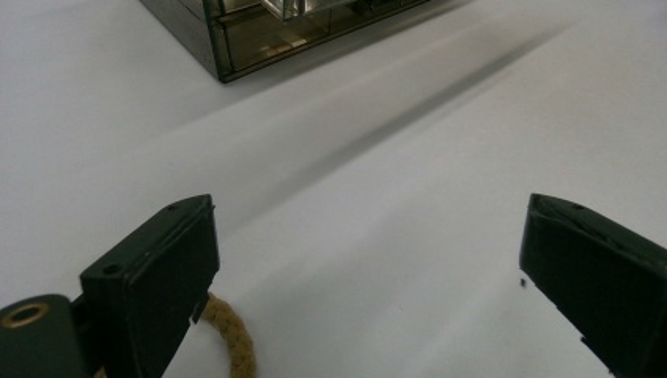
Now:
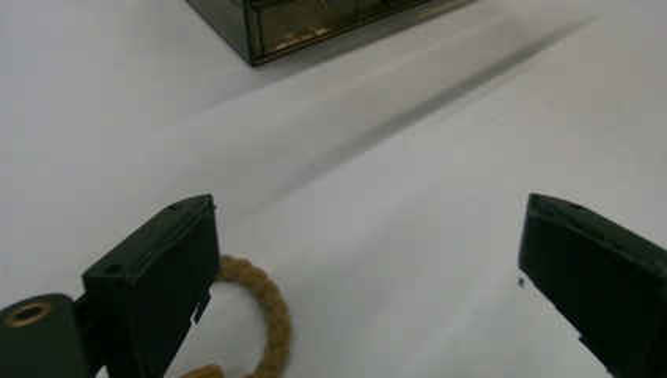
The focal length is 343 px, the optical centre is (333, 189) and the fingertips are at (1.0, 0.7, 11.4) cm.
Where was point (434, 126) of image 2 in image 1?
[412, 139]
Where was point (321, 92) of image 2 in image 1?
[294, 107]
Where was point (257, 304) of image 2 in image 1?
[219, 340]
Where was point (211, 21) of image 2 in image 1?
[179, 37]
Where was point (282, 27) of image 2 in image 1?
[253, 42]
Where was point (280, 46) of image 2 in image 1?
[251, 61]
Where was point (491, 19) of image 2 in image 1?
[467, 28]
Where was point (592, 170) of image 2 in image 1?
[572, 180]
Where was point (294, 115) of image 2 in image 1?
[266, 133]
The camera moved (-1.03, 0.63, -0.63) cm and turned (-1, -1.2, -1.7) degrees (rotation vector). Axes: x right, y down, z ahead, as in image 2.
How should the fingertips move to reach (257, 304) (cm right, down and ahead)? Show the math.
In image 1: (219, 340)
Lens distortion: small
Without the rotation = (219, 340) rotated by (1, 1.2, 1.7) degrees = (223, 329)
Disparity in x = 223 - 257 = -34 px
Pixels from centre = 223 - 333 = -110 px
Depth = (focal length · move right - pixels from centre · move ahead) / disparity = (343 · (-1.03) - (-110) · (-0.63)) / (-34) = (-353.29 - 69.3) / (-34) = -422.59 / (-34) = 12.4 cm
Right of the camera = (x - centre x) · depth / focal length = (257 - 333) · 12.4 / 343 = -2.7 cm
Down from the camera = (y - centre y) · depth / focal length = (304 - 189) · 12.4 / 343 = 4.2 cm
Offset = (right, down, depth) - fingertips = (-2.7, 4.2, 12.4) - (1.0, 0.7, 11.4) = (-3.7, 3.5, 1.0) cm
If I closed now, would that point be between the fingertips? no
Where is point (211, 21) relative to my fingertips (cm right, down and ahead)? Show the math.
In image 1: (179, 37)
Lens distortion: small
Without the rotation = (179, 37) rotated by (1, 1.2, 1.7) degrees = (191, 27)
Disparity in x = 191 - 211 = -20 px
Pixels from centre = 191 - 333 = -142 px
Depth = (focal length · move right - pixels from centre · move ahead) / disparity = (343 · (-1.03) - (-142) · (-0.63)) / (-20) = (-353.29 - 89.46) / (-20) = -442.75 / (-20) = 22.1 cm
Right of the camera ≈ -8.0 cm
Down from the camera ≈ -10.9 cm
Offset = (right, down, depth) - fingertips = (-8.0, -10.9, 22.1) - (1.0, 0.7, 11.4) = (-9.0, -11.6, 10.7) cm
If I closed now, would that point be between the fingertips? no
